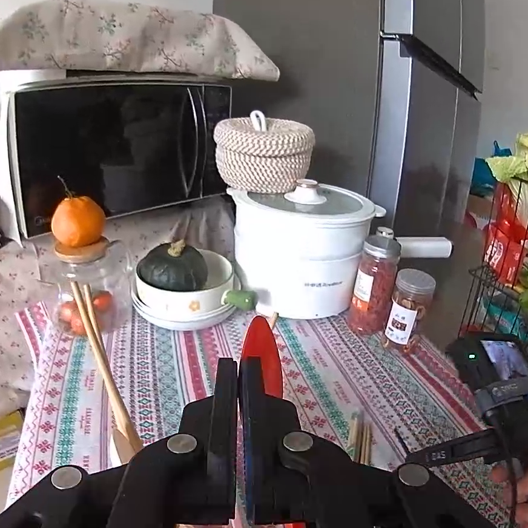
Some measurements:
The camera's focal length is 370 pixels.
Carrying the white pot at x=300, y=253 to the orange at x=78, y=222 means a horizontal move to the left in the frame.
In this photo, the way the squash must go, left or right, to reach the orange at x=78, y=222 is left.
